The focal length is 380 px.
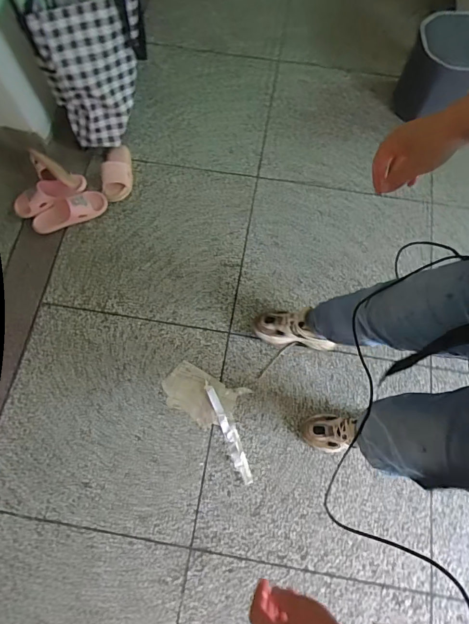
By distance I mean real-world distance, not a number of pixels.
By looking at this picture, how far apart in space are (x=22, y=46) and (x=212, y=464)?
1310 mm

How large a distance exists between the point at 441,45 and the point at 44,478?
177.4 centimetres

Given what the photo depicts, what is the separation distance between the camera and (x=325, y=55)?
4.942ft

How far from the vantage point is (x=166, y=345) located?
46.46 inches

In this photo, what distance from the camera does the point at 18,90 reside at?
1.19 meters

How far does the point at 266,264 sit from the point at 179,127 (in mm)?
640

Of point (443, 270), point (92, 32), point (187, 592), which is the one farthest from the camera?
point (92, 32)

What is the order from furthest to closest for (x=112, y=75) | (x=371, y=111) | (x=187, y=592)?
(x=371, y=111) > (x=112, y=75) > (x=187, y=592)

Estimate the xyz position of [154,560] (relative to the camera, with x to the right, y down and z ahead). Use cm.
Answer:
(-20.9, 65.2, 99.9)

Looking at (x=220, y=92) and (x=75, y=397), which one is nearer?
(x=75, y=397)

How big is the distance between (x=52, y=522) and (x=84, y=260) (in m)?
0.78

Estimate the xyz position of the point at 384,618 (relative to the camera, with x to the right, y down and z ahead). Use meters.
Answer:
(0.386, 0.787, 0.977)

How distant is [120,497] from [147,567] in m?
0.19

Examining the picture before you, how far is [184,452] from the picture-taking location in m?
1.08

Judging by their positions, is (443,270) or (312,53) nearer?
(443,270)

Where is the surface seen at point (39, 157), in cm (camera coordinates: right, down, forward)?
(-65.9, -52.4, 128.8)

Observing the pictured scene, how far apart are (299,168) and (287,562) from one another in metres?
1.24

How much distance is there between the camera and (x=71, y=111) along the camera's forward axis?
1.25 m

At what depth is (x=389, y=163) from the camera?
1.626 feet

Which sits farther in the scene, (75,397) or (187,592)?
(75,397)

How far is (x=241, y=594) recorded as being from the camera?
0.98 meters

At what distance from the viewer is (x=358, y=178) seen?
4.462ft

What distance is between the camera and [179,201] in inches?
52.87
